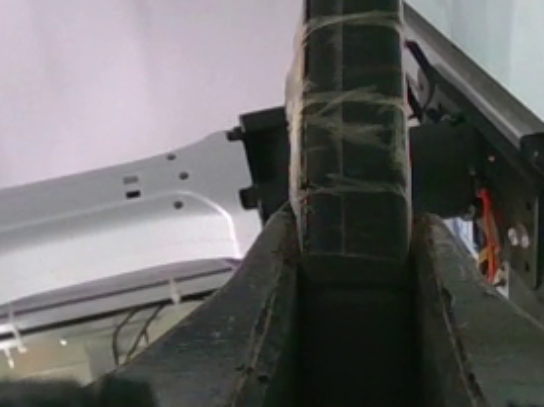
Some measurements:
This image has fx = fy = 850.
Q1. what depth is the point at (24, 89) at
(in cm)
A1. I'd say 78.4 cm.

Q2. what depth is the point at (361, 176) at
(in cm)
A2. Depth: 12.5 cm.

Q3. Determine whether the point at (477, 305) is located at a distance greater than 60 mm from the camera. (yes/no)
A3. yes

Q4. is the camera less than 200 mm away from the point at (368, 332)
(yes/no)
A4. yes

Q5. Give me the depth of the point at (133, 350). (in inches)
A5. It's 33.7 in away.

